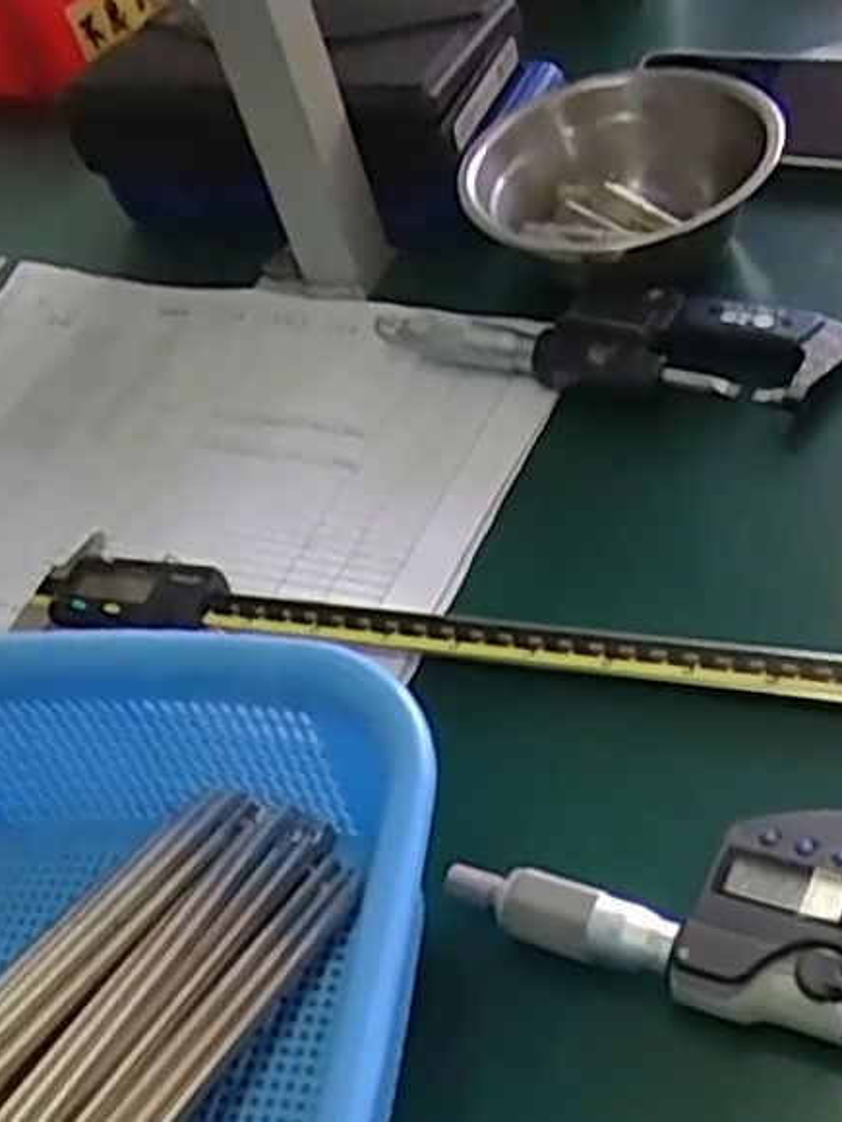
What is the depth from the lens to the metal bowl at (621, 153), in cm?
53.7
